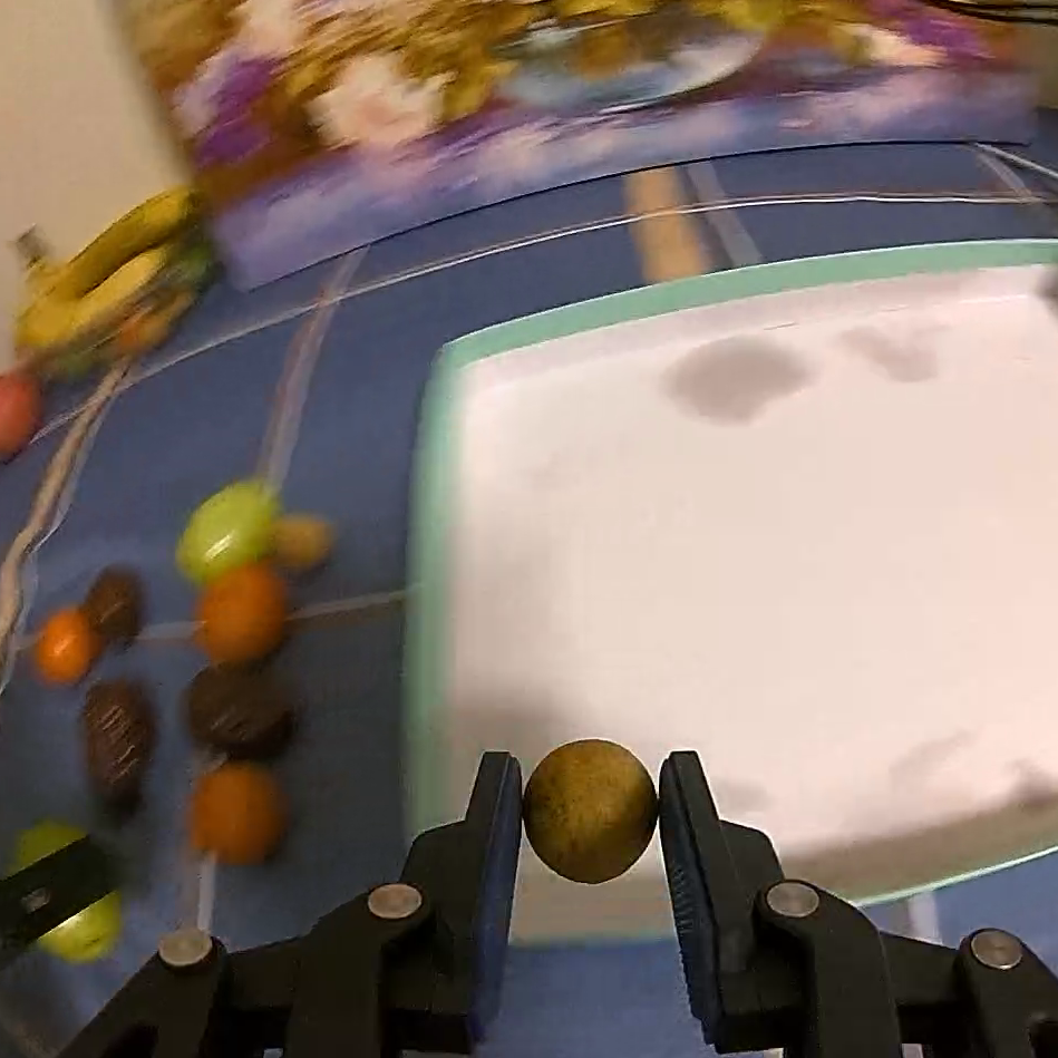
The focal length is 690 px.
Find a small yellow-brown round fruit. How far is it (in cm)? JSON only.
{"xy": [588, 798], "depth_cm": 11.8}
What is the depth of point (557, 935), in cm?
17.4
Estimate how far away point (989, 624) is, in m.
0.187
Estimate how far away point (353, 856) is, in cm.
20.4
